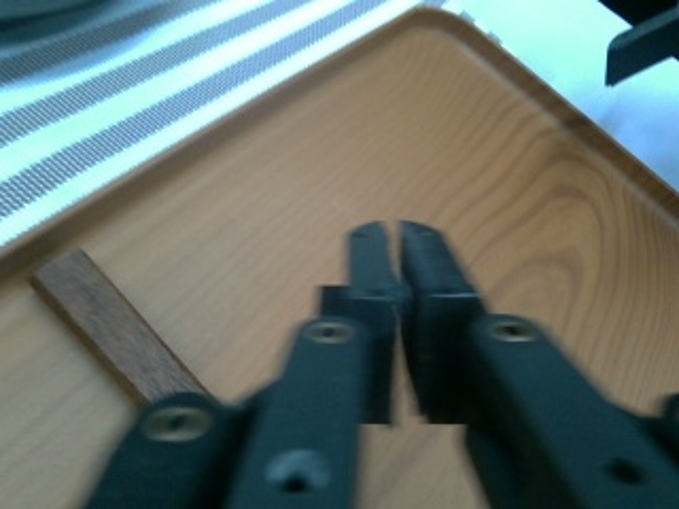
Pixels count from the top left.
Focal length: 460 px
From where the picture was taken, the point at (361,370) is about 65 millimeters away.
The distance between the camera and the point at (627,287) comes out to 222 millimeters.
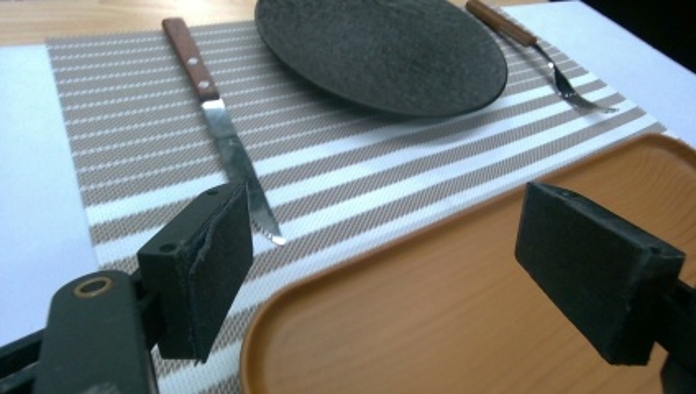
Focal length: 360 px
From where the picture was taken, the point at (647,125) is about 328 millimeters away.
The distance between the camera and the point at (178,232) comes out to 72 millimeters.
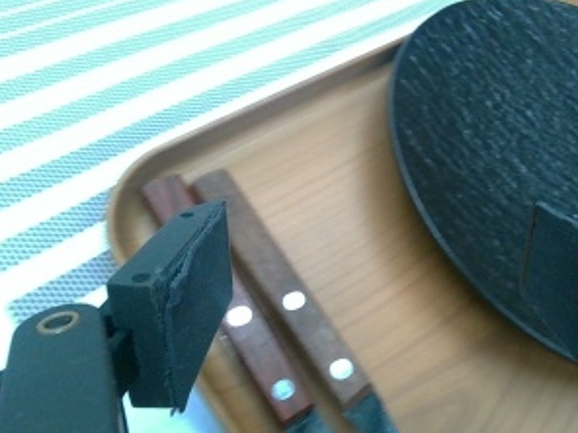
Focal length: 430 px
From where the picture was taken, the point at (448,223) is about 156 millimeters away.
The distance between the camera and the point at (475,197) comes out to 172 millimeters.
